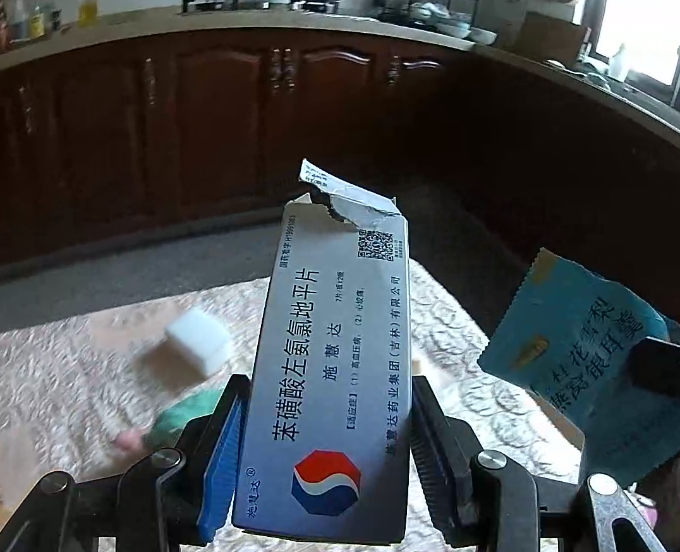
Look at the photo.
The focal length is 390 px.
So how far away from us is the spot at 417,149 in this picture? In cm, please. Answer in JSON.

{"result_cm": 160}

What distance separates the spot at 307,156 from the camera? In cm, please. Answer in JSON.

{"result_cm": 139}

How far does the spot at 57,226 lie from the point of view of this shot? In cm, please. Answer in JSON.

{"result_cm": 106}

